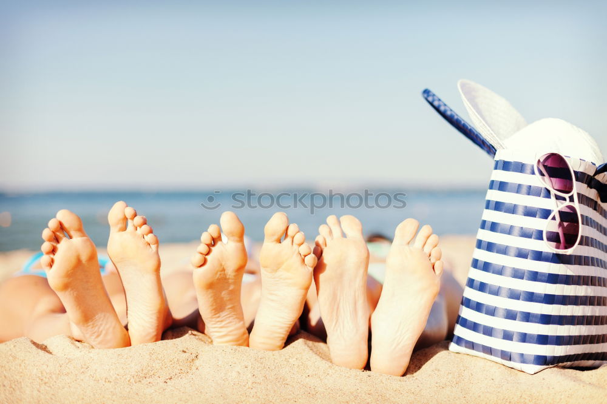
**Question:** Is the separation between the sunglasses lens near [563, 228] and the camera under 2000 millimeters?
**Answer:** yes

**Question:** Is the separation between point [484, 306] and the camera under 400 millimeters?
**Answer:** no

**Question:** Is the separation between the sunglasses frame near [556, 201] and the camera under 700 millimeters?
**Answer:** no

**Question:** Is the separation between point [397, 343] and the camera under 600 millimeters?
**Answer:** no

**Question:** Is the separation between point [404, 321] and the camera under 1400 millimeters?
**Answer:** yes

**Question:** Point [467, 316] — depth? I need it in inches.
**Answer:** 36.3 inches

